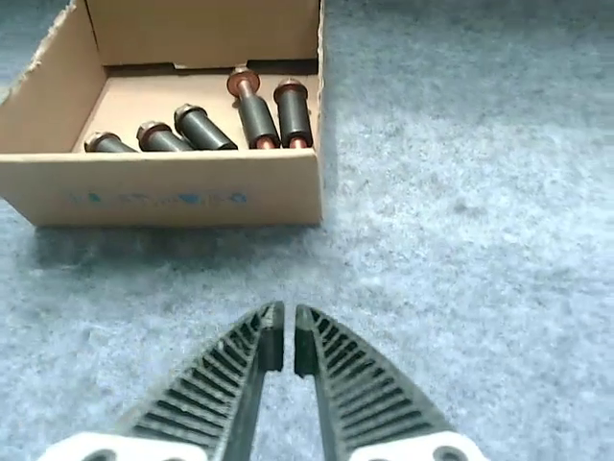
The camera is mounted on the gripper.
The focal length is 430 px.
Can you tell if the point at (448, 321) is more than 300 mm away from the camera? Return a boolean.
False
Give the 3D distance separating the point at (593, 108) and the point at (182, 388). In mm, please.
278 mm.
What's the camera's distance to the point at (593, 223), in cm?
21.2 cm.
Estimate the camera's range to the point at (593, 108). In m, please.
0.260 m.
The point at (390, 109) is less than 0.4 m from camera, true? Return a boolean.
True
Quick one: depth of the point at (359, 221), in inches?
8.7 in.
